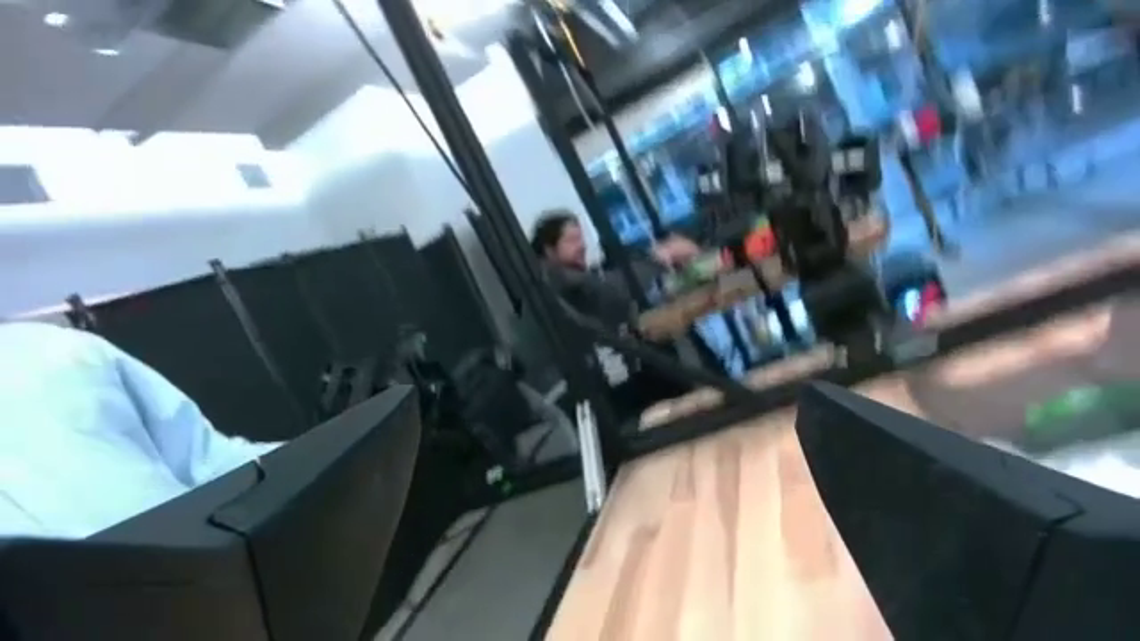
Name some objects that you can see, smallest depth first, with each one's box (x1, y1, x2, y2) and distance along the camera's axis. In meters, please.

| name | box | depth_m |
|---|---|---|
| green object | [1021, 381, 1140, 454] | 0.431 |
| wooden table | [547, 237, 1140, 641] | 0.553 |
| black metal post | [378, 0, 622, 475] | 0.832 |
| black partition panel | [93, 276, 303, 442] | 1.733 |
| wooden table | [638, 214, 889, 340] | 1.796 |
| green object | [664, 253, 721, 296] | 1.904 |
| black partition panel | [228, 258, 335, 426] | 2.031 |
| black partition panel | [296, 244, 403, 361] | 2.331 |
| black partition panel | [370, 233, 470, 365] | 2.672 |
| black partition panel | [419, 228, 497, 354] | 2.729 |

